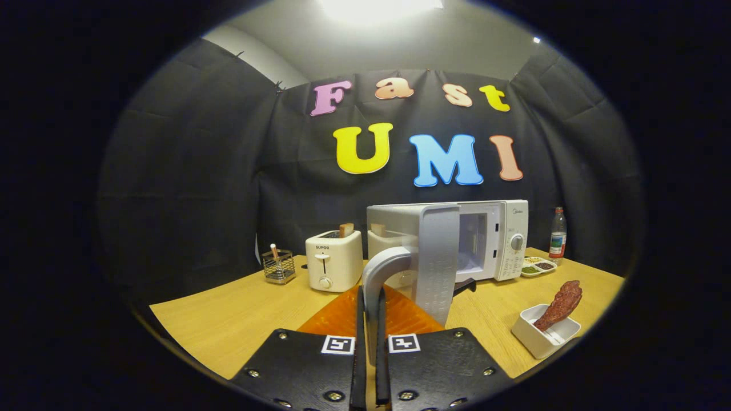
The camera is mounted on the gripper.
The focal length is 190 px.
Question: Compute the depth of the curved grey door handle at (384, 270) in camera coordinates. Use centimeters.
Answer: The depth of the curved grey door handle at (384, 270) is 11.5 centimeters.

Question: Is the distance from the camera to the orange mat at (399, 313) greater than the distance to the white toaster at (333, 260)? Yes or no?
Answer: no

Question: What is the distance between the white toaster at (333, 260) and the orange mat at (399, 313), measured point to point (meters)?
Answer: The vector from the white toaster at (333, 260) to the orange mat at (399, 313) has a length of 0.345 meters.

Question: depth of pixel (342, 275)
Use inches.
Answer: Looking through the camera, pixel (342, 275) is about 16.4 inches away.

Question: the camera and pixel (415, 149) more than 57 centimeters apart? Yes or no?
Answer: yes

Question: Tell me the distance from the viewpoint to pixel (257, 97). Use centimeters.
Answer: Pixel (257, 97) is at a depth of 83.5 centimeters.

